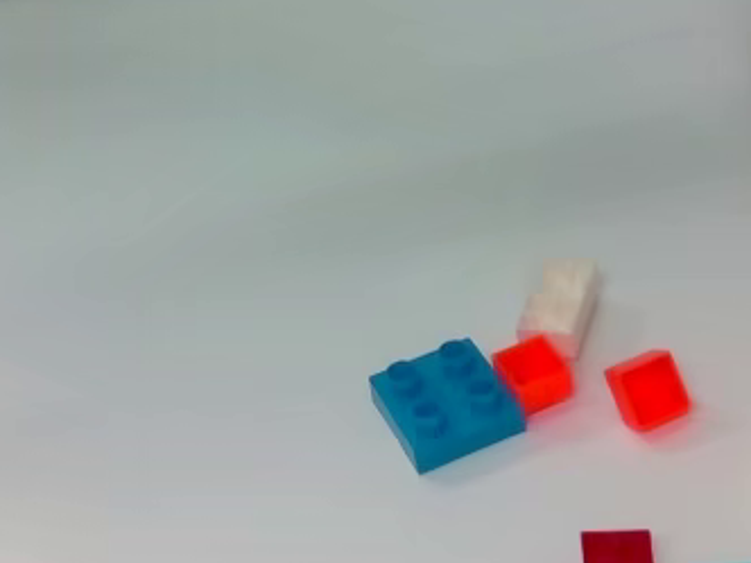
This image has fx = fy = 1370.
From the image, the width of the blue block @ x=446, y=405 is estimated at three centimetres.
